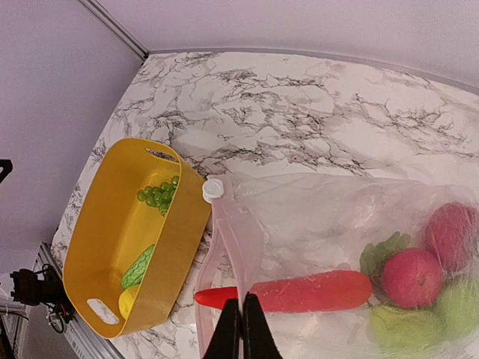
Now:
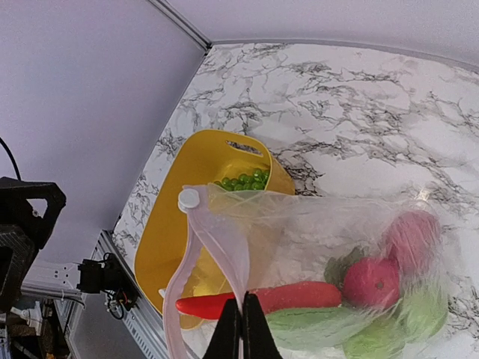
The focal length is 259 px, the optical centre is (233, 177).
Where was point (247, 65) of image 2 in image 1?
[178, 74]
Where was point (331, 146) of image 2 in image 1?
[251, 152]
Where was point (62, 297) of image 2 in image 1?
[6, 312]
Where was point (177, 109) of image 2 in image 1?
[111, 119]
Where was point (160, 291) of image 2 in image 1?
[89, 301]
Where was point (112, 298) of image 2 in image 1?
[52, 311]
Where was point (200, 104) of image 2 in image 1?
[132, 113]
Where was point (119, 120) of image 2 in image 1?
[55, 130]
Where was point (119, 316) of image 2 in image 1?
[60, 330]
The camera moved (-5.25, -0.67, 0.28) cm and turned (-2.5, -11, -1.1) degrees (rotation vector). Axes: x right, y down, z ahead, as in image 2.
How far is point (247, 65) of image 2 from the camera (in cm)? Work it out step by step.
Match in image 1: (178, 74)
Lens distortion: too large to triangulate
Estimated depth: about 61.8 cm
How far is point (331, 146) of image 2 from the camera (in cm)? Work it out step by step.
Match in image 1: (251, 152)
Lens distortion: too large to triangulate
Estimated depth: about 41.7 cm
